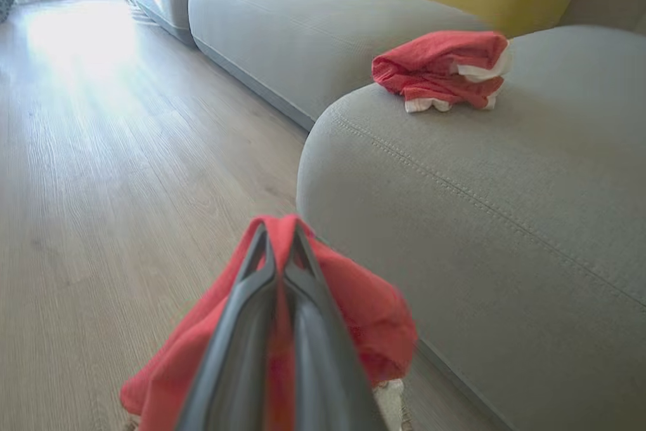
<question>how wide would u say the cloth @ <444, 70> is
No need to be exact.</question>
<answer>4 inches</answer>
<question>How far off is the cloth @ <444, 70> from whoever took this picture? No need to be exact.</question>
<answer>16 inches</answer>
